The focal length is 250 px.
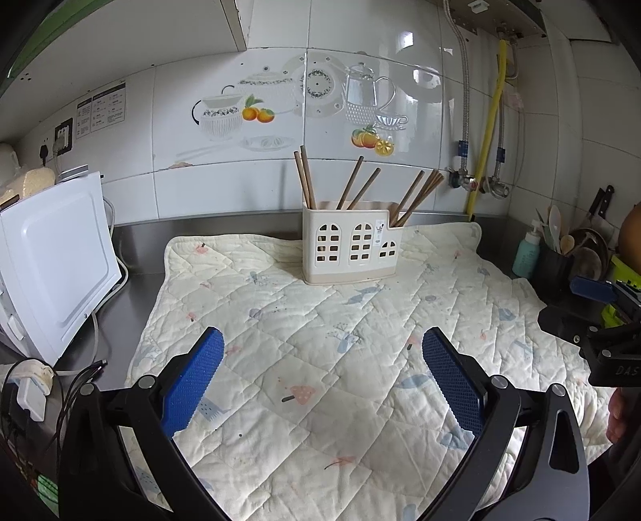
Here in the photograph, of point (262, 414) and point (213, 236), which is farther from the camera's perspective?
point (213, 236)

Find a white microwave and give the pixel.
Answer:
[51, 261]

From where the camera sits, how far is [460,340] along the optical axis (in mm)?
319

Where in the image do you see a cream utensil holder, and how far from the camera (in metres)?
(348, 249), 0.444 metres

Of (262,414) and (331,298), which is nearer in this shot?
(262,414)

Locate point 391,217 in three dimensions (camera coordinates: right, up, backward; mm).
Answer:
(140, 86, -488)

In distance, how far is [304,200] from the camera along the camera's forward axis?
20.30 inches

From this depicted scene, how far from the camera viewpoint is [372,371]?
27.8 centimetres

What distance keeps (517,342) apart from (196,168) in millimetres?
681

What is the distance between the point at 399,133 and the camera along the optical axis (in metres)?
0.484

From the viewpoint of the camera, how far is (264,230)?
49.9cm

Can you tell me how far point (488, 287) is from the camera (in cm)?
45.3

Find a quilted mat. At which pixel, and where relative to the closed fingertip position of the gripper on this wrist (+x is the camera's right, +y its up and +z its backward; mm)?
(341, 361), offset (23, -94, -164)

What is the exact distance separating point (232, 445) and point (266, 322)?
19.7 centimetres

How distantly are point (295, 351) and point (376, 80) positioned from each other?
1.778ft

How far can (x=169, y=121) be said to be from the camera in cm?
37.9

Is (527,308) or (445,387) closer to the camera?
(445,387)

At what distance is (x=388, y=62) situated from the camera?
1.331 feet

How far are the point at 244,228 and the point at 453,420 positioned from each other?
1.591 feet

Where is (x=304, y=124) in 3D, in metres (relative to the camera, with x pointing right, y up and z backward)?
(-0.038, 0.272, -0.446)
